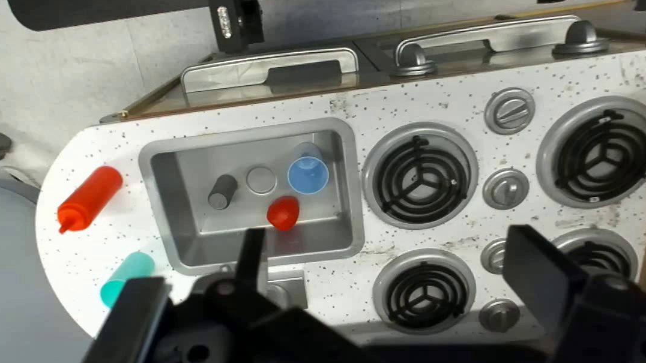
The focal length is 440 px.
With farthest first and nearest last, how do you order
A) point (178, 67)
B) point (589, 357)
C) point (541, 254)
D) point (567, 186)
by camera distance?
point (178, 67) → point (567, 186) → point (541, 254) → point (589, 357)

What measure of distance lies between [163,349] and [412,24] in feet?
3.24

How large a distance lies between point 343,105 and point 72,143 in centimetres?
30.9

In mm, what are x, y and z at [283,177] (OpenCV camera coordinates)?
(-54, -5, 589)

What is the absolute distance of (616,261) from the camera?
1.858 feet

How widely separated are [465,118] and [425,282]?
0.21 metres

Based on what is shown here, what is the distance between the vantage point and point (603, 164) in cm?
51.2

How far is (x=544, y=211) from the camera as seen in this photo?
1.778 ft

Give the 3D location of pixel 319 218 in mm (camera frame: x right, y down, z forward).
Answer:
(-5, 50, 603)

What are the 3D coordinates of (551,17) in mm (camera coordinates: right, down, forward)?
(296, -213, 586)

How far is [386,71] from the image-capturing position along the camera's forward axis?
54.5 cm

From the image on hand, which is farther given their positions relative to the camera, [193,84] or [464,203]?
[193,84]

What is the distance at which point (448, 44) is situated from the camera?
58.8 centimetres

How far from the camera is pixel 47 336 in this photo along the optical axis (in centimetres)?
71.5

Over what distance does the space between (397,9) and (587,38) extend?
529 mm

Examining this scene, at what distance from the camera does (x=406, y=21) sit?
97.5 centimetres

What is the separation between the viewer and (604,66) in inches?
18.78

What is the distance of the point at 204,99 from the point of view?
1.785 feet

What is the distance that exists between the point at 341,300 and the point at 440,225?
0.541 ft

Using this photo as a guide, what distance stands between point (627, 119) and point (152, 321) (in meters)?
0.56

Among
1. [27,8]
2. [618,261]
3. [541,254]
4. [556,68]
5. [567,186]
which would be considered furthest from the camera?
[618,261]

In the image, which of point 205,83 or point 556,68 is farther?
point 205,83
